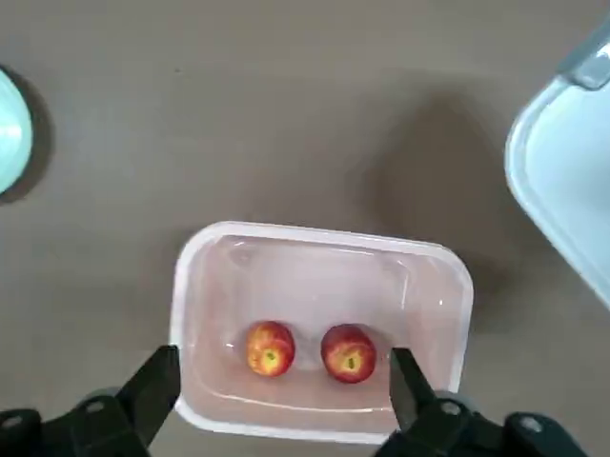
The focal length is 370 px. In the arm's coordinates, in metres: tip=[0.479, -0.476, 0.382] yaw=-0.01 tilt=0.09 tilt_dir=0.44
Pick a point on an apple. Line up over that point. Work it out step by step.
Apple: at (348, 351)
Going straight down, the gripper lands at: (283, 246)
Offset right in the picture ≈ 0.083 m
Offset up in the picture ≈ -0.133 m
Picture right, in the arm's axes = (cos(yaw), sin(yaw)) = (cos(-0.01), sin(-0.01)) = (1.000, -0.010)
Picture up, in the arm's axes = (-sin(yaw), cos(yaw)) = (0.010, 1.000)
Move = offset right * picture right + offset up * picture up = 0.083 * (1.000, -0.010) + (-0.133) * (0.010, 1.000) = (0.082, -0.134) m
Goal = tip + move = (0.479, -0.476) + (0.082, -0.134) = (0.561, -0.610) m
Distance to move = sqrt(0.082^2 + (-0.134)^2) = 0.157 m
Lined up already (within 0.02 m)? 0.157 >= 0.02, so no
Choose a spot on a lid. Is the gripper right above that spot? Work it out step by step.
Lid: at (558, 147)
Going straight down, the gripper lands at: (283, 246)
Offset right in the picture ≈ 0.232 m
Offset up in the picture ≈ 0.109 m
Picture right, in the arm's axes = (cos(yaw), sin(yaw)) = (cos(-0.01), sin(-0.01)) = (1.000, -0.010)
Picture up, in the arm's axes = (-sin(yaw), cos(yaw)) = (0.010, 1.000)
Move = offset right * picture right + offset up * picture up = 0.232 * (1.000, -0.010) + 0.109 * (0.010, 1.000) = (0.233, 0.107) m
Goal = tip + move = (0.479, -0.476) + (0.233, 0.107) = (0.712, -0.369) m
Distance to move = sqrt(0.233^2 + 0.107^2) = 0.256 m
Lined up (within 0.02 m)? 0.256 >= 0.02, so no
